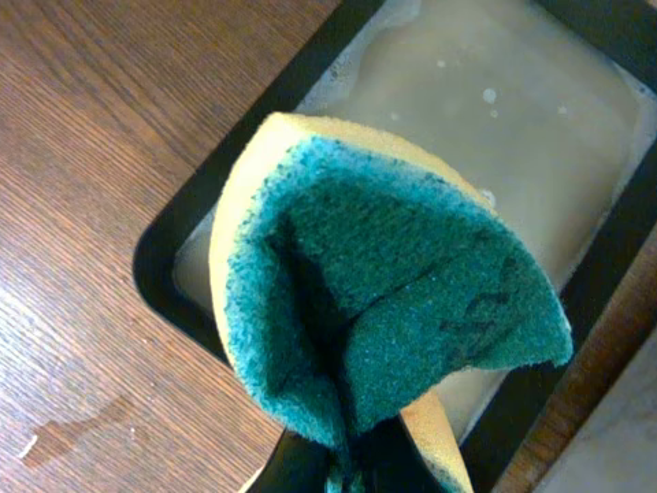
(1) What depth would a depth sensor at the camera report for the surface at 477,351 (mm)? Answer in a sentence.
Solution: The camera is separated from the surface at 477,351 by 74 mm.
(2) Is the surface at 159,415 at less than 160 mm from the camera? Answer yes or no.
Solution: No
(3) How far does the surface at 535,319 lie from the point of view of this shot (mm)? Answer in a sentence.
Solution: The camera sees the surface at 535,319 at a depth of 74 mm.
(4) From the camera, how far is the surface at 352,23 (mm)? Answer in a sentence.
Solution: The surface at 352,23 appears at a camera distance of 239 mm.
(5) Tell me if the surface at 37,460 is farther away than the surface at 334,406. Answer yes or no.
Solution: Yes
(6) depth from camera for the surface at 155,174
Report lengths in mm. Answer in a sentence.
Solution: From where the picture was taken, the surface at 155,174 is about 240 mm away.
